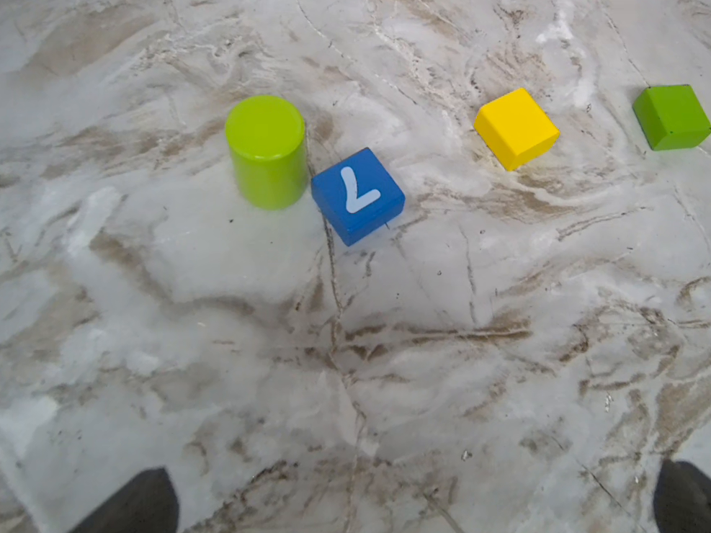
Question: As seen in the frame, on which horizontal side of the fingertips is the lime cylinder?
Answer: left

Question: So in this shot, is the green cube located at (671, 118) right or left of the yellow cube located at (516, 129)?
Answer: right

